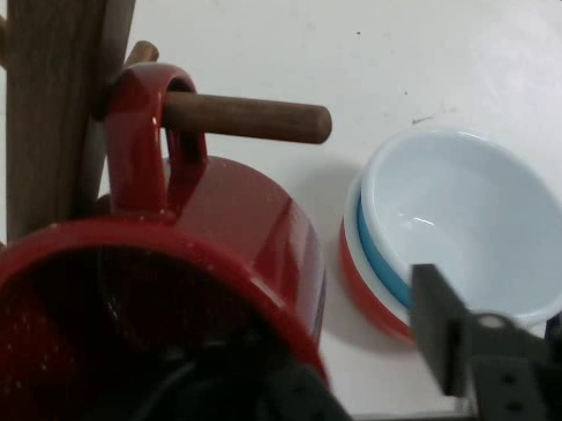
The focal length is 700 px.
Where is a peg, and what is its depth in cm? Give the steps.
Position in the image: (242, 120)
Opposite edges: (164, 110), (332, 126)
Size in pixels = sqrt((332 - 164)^2 + (126 - 110)^2) = 169 px
True size ≈ 4.3 cm
Depth = focal length * true size / size in pixels = 700 * 4.3 / 169 = 17.8 cm
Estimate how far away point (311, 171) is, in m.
0.541
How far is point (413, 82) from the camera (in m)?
0.624
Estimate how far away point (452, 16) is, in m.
0.685
